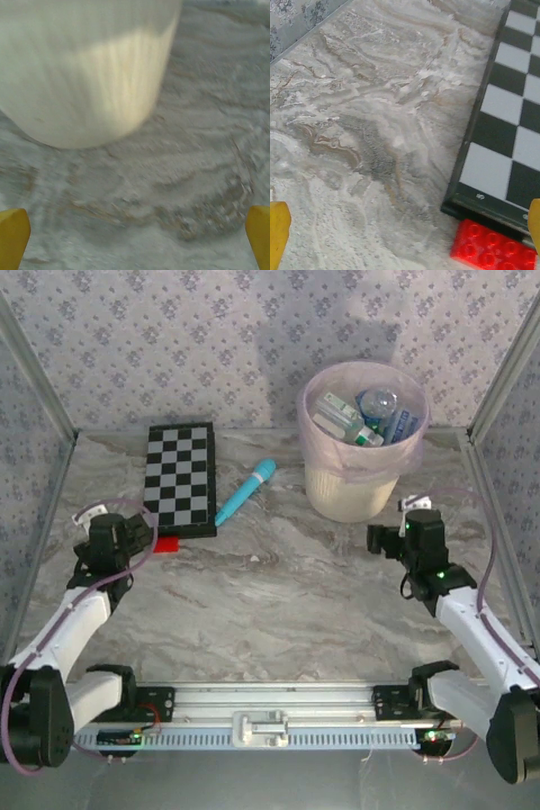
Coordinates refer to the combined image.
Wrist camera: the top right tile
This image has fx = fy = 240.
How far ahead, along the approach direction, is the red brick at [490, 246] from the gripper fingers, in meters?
approximately 0.062m
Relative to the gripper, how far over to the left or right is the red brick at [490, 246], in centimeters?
6.7cm right
